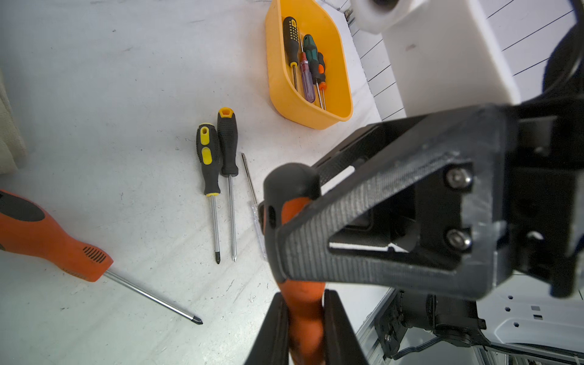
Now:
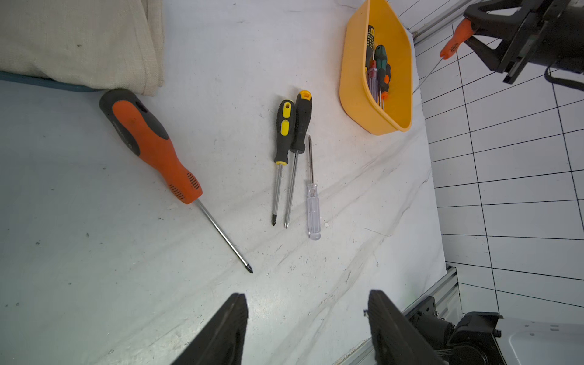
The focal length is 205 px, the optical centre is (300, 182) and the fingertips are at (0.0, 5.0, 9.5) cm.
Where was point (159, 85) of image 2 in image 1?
[20, 155]
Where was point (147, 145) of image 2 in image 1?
[12, 236]
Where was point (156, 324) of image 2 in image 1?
out of view
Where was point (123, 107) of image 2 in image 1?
out of view
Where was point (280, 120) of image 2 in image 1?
[200, 149]
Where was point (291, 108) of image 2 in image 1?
[209, 132]
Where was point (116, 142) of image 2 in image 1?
out of view
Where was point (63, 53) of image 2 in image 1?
out of view
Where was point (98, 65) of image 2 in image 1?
out of view
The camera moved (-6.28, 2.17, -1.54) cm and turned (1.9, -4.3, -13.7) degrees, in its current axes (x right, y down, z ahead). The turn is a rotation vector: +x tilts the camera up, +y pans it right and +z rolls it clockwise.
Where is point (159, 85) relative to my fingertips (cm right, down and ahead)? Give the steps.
In image 1: (20, 155)
Lens distortion: small
Corrected for the turn = (20, 155) rotated by (-1.9, 4.3, 13.7) degrees = (74, 106)
Parallax in x = 74 - 159 = -85 px
Pixels from centre = 74 - 300 = -226 px
Depth = (focal length * move right - pixels from centre * move ahead) / parallax = (205 * (-6.28) - (-226) * (-1.54)) / (-85) = (-1287.4 - 348.04) / (-85) = -1635.44 / (-85) = 19.2 cm
Right of the camera: about -13.2 cm
Down from the camera: about -8.7 cm
Offset = (right, down, depth) - fingertips = (-13.2, -8.7, 19.2) - (0.0, 5.0, 9.5) = (-13.2, -13.7, 9.7) cm
Would the fingertips close on that exact spot? no
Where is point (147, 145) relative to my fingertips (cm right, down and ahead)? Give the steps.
In image 1: (12, 236)
Lens distortion: small
Corrected for the turn = (12, 236) rotated by (-1.9, 4.3, 13.7) degrees = (48, 176)
Parallax in x = 48 - 147 = -99 px
Pixels from centre = 48 - 300 = -252 px
Depth = (focal length * move right - pixels from centre * move ahead) / parallax = (205 * (-6.28) - (-252) * (-1.54)) / (-99) = (-1287.4 - 388.08) / (-99) = -1675.48 / (-99) = 16.9 cm
Right of the camera: about -12.6 cm
Down from the camera: about -2.9 cm
Offset = (right, down, depth) - fingertips = (-12.6, -2.9, 16.9) - (0.0, 5.0, 9.5) = (-12.6, -7.9, 7.4) cm
Would the fingertips close on that exact spot? no
